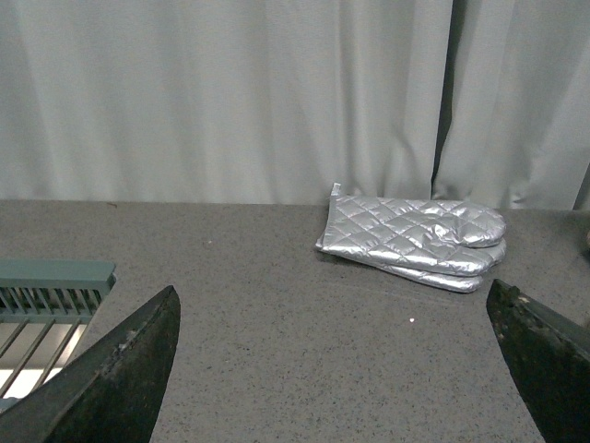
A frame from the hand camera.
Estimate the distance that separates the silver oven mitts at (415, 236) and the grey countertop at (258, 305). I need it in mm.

237 mm

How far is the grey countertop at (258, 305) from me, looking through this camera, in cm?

44.6 cm

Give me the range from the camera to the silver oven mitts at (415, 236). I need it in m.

0.514 m

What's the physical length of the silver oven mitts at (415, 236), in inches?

9.7 in

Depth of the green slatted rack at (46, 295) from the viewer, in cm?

47.3 cm

